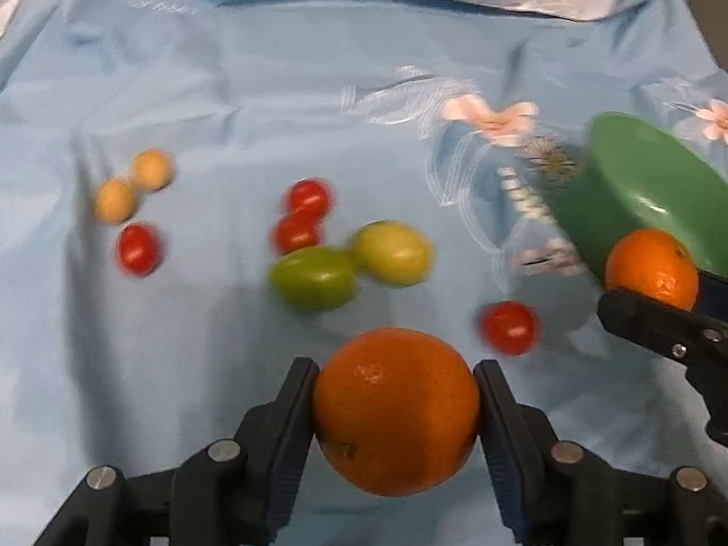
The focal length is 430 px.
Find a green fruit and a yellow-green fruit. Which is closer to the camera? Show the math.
Green fruit: at (313, 277), depth ≈ 20.4 cm
Yellow-green fruit: at (390, 251), depth ≈ 22.7 cm
Compare the depths: 20.4 < 22.7
Closer to the camera: green fruit
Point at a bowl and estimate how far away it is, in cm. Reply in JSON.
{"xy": [666, 196], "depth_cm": 35.4}
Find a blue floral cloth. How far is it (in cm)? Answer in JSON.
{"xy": [260, 72], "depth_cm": 32.6}
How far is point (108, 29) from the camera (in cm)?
30.1
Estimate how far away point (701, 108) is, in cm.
58.6
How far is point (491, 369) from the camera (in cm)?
11.0
